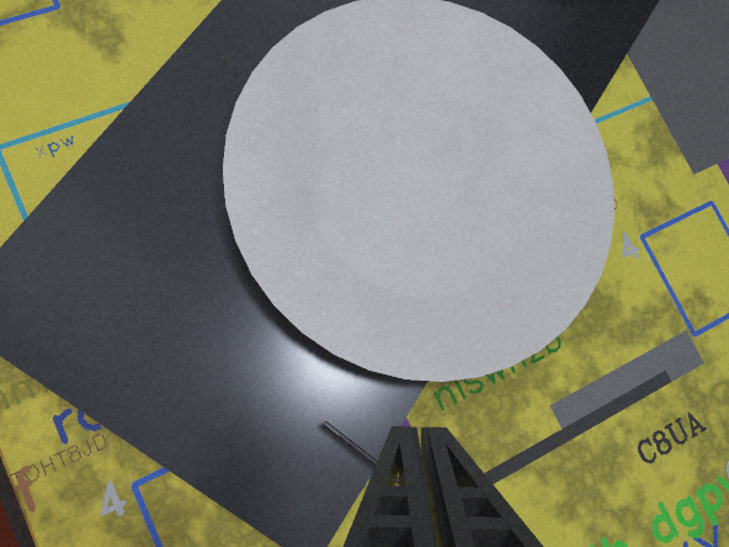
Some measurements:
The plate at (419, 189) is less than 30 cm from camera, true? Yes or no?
no
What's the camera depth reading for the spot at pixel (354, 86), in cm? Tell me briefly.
Approximately 39.7 cm.
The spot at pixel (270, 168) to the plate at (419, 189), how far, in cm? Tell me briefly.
Roughly 9.2 cm.
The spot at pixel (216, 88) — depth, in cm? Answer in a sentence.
It's roughly 38.6 cm from the lens.
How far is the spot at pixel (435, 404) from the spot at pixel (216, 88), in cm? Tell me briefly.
Around 22.9 cm, point to point.
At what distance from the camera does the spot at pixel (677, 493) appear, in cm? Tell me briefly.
Looks like 39.2 cm.
